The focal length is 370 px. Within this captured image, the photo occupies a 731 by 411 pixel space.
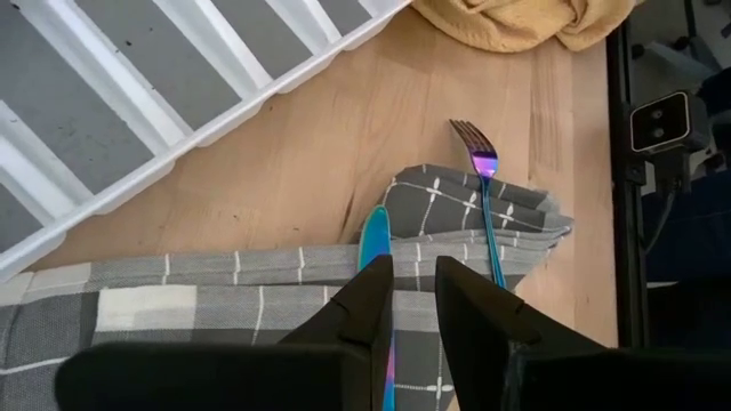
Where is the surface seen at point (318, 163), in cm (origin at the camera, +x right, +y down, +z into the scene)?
(-3.2, -2.9, 23.4)

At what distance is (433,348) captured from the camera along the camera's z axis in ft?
0.69

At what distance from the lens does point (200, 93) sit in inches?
8.20

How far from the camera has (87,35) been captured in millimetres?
195

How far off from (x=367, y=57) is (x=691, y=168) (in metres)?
0.28

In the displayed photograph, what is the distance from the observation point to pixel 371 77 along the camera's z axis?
10.38 inches

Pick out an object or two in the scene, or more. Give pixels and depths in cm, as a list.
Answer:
- fork (486, 195): 25.2 cm
- teal utensil (375, 233): 20.3 cm

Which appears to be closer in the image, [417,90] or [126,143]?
[126,143]

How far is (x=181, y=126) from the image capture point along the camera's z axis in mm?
201

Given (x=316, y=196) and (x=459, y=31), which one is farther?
(x=459, y=31)

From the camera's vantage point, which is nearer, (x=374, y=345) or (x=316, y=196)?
(x=374, y=345)

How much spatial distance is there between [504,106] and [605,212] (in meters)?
0.13

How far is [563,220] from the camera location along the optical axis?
260 mm

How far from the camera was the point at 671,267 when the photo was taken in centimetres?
30.5

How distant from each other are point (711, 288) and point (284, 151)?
13.77 inches

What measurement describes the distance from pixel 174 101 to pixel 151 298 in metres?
0.11

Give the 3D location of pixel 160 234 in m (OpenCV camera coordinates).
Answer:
(-0.110, 0.013, 0.194)

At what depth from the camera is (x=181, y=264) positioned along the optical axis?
0.620 ft
